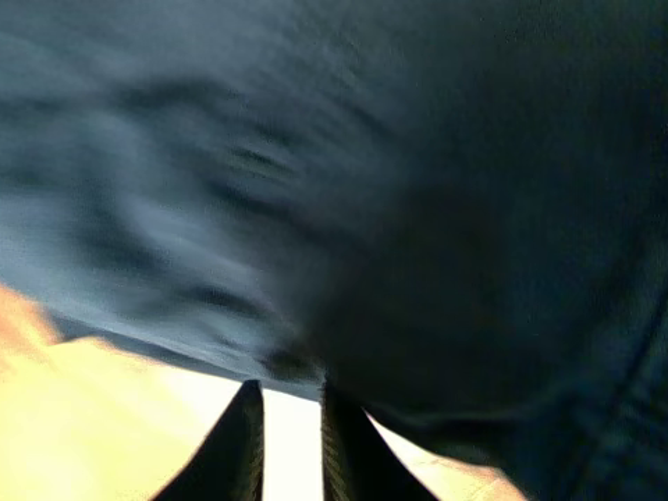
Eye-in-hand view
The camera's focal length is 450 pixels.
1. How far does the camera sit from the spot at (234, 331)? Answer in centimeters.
about 14.0 cm
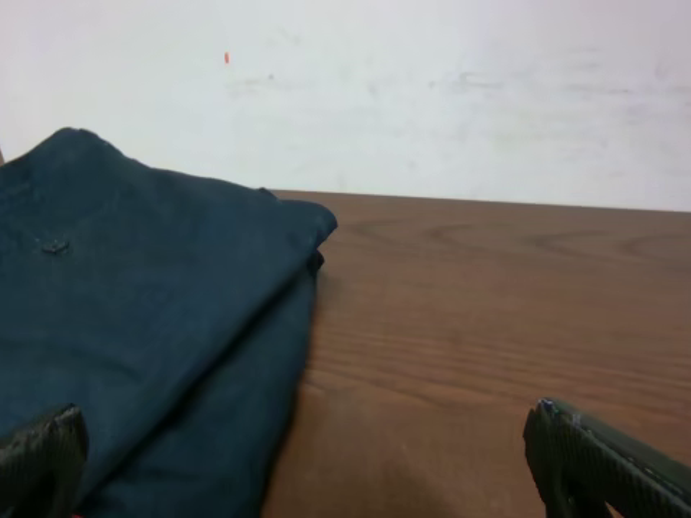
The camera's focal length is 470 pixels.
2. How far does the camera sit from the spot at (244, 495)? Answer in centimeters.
about 22.7 cm
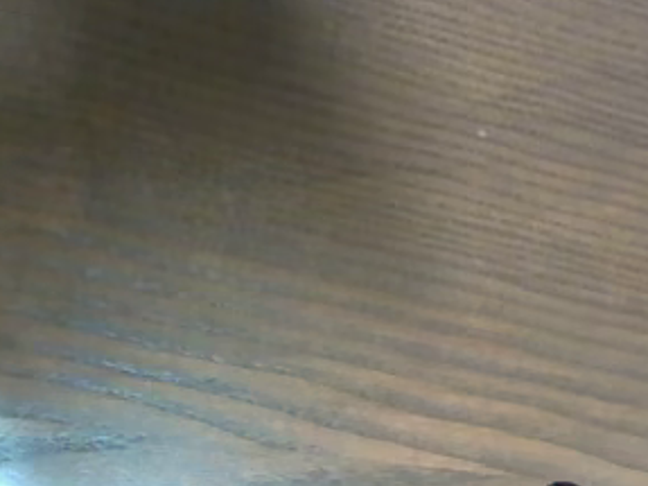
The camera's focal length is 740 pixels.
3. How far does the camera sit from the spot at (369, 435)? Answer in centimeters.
about 21.4 cm
